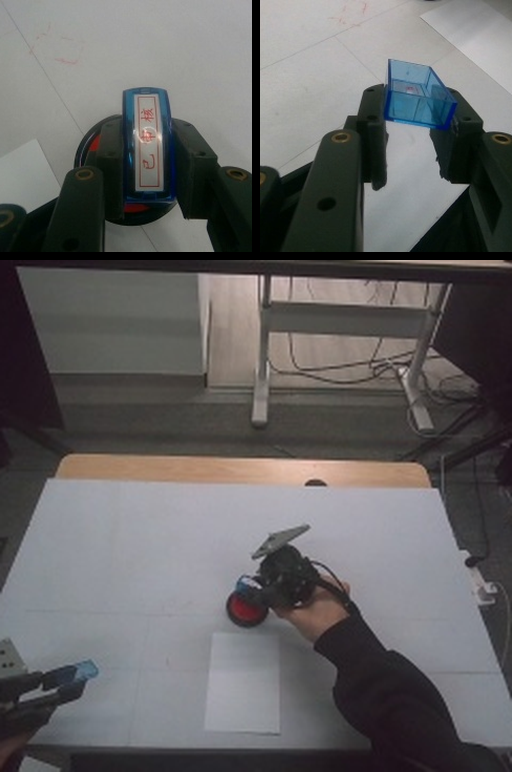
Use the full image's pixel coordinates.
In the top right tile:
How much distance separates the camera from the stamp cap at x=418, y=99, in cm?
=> It's roughly 8.9 cm from the lens.
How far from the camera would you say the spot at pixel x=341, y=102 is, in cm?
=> The spot at pixel x=341, y=102 sits about 20.8 cm away.
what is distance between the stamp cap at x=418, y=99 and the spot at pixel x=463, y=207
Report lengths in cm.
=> About 12.7 cm.
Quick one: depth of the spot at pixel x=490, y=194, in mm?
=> About 76 mm from the camera.
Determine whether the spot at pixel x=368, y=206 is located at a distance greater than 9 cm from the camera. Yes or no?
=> yes
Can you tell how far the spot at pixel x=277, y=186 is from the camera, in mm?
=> I'd say 63 mm.
